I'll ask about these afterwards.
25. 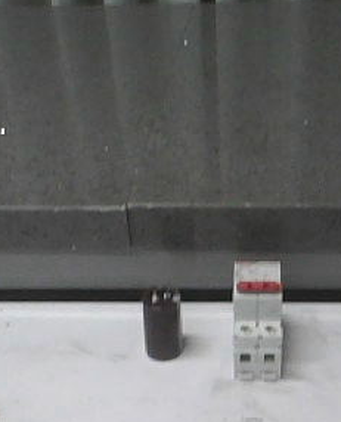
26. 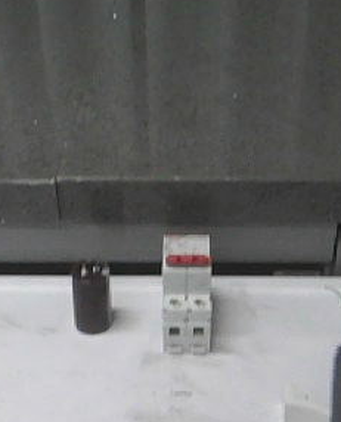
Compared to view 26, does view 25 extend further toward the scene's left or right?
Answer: Left.
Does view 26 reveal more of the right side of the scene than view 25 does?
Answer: Yes.
